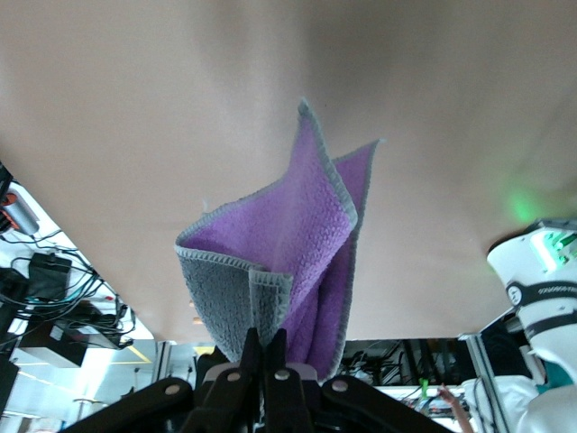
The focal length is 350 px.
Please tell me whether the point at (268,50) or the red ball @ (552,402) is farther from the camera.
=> I can't spot any red ball.
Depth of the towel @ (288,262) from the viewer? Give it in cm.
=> It's roughly 16.0cm from the lens.
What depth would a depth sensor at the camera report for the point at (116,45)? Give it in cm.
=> Estimated at 41.8cm.
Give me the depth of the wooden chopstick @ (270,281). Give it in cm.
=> The camera can't see the wooden chopstick from here.
